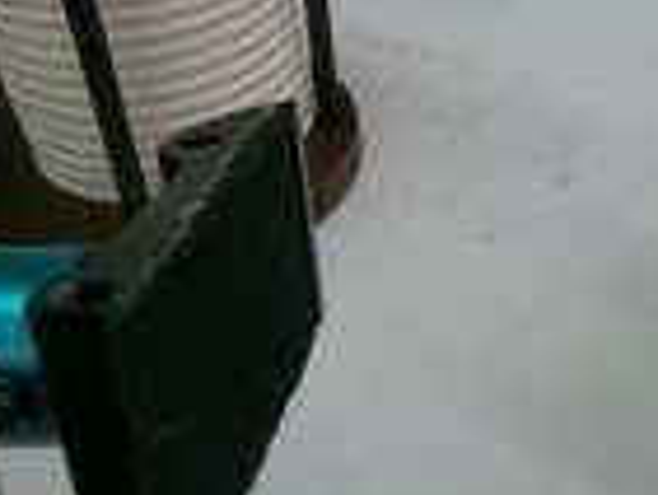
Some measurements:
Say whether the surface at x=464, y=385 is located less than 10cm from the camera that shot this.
No
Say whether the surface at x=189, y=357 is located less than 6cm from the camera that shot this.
No
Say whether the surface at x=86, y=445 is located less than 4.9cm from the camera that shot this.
No
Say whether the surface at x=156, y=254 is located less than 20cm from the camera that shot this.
Yes
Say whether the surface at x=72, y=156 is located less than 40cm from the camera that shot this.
Yes
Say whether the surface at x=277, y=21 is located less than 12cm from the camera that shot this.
No
